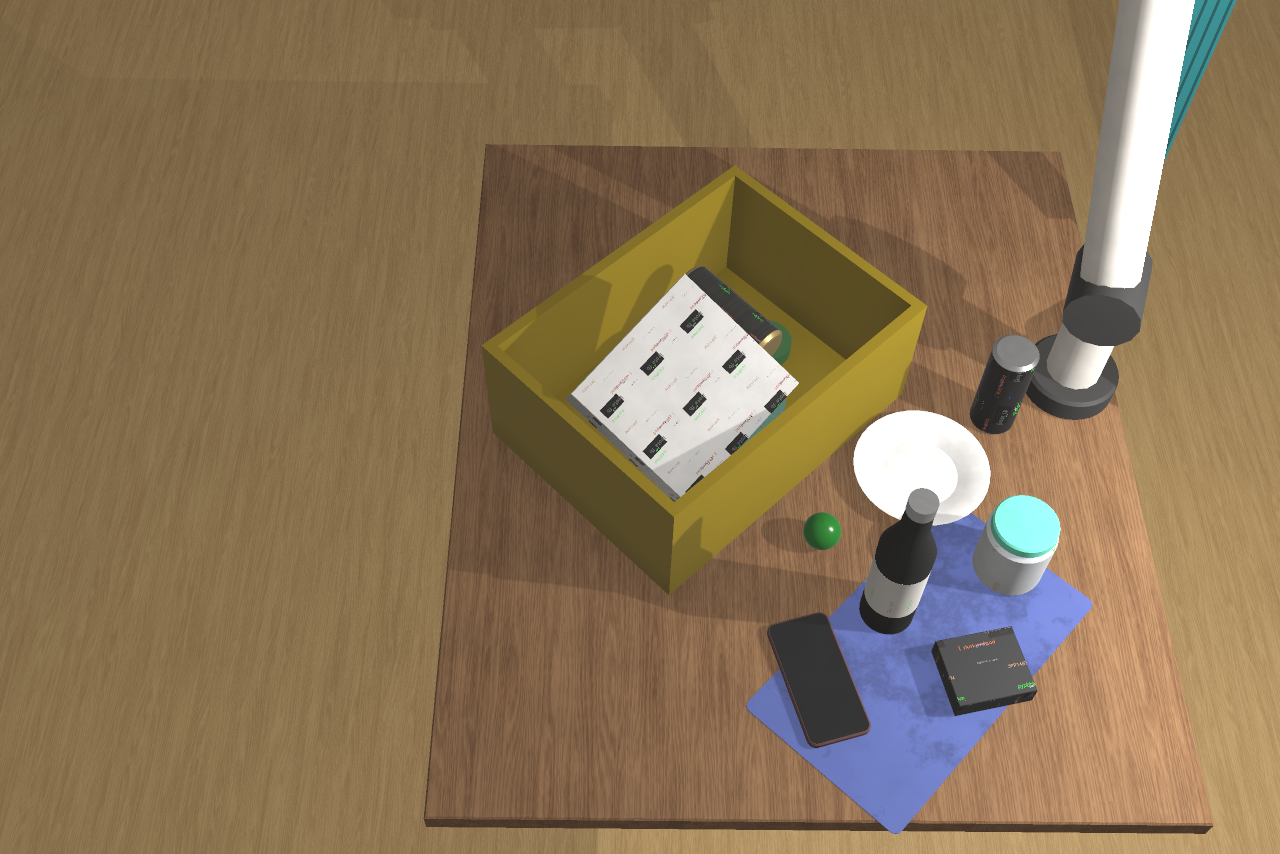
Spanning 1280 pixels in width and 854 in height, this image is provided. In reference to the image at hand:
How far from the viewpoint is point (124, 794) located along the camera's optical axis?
2.398 m

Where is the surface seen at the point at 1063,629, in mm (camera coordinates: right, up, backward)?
(465, -222, -1551)

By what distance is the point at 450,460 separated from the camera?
2.785 metres

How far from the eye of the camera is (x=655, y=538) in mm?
1500

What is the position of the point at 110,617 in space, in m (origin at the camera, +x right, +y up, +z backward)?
(-0.967, -0.348, -2.583)

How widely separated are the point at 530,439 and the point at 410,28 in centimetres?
218.4

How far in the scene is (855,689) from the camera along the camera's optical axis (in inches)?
59.02

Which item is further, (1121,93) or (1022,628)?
(1022,628)

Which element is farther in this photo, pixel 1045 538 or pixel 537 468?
pixel 537 468

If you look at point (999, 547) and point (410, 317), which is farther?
point (410, 317)

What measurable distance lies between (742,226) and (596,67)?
1.804 meters

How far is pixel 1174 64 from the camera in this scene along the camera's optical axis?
1.310 m

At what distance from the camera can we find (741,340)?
59.87 inches

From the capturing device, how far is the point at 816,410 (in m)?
1.538

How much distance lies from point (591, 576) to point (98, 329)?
1786 mm

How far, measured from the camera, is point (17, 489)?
2734 mm

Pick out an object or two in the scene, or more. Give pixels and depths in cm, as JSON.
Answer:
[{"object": "jar", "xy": [1016, 545], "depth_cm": 149.7}, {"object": "phone", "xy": [818, 680], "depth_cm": 150.4}]

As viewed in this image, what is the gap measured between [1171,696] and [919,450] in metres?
0.389
